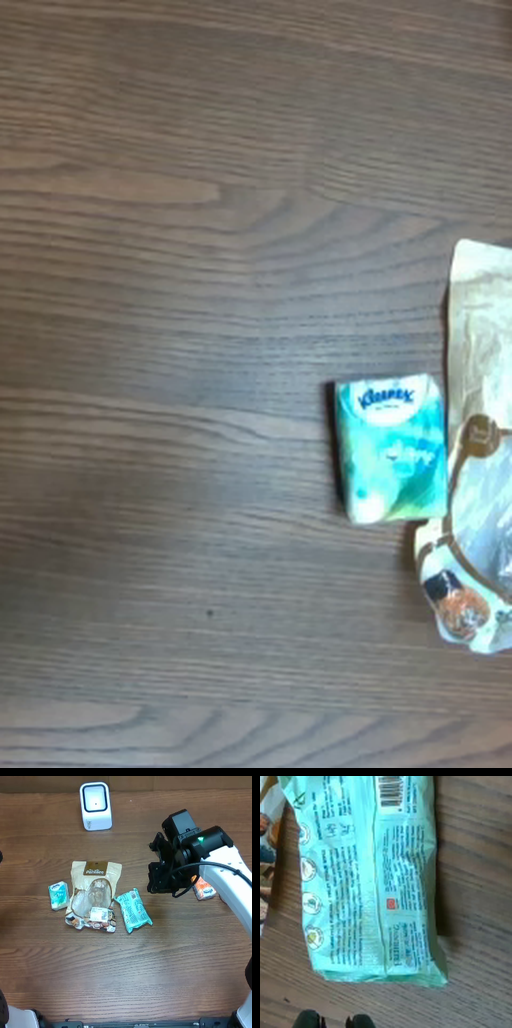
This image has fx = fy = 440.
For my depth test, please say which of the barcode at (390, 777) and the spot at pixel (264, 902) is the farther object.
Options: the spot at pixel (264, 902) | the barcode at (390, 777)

the spot at pixel (264, 902)

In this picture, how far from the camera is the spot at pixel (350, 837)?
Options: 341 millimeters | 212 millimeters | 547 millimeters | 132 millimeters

212 millimeters

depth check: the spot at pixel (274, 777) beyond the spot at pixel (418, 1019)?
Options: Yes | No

No

